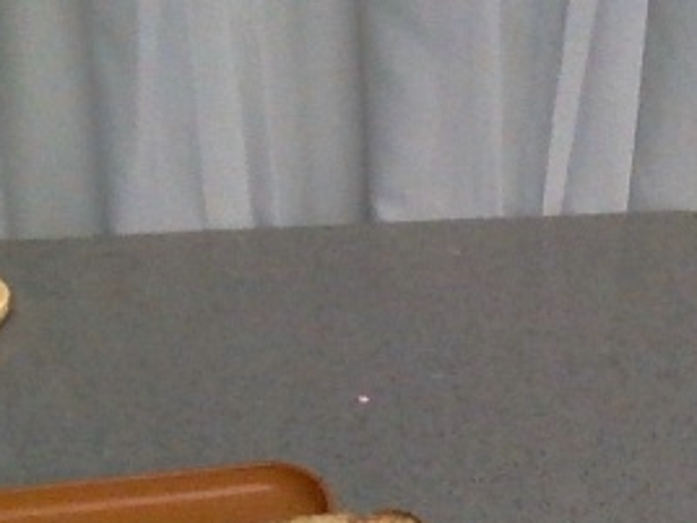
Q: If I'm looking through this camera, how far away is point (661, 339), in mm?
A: Roughly 587 millimetres from the viewpoint.
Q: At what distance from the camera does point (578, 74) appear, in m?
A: About 0.674 metres from the camera.
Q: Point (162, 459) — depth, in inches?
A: Close to 19.9 inches.
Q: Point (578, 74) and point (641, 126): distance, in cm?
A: Looks like 6.4 centimetres.
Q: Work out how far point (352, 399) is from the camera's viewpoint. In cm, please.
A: 54.4 centimetres.
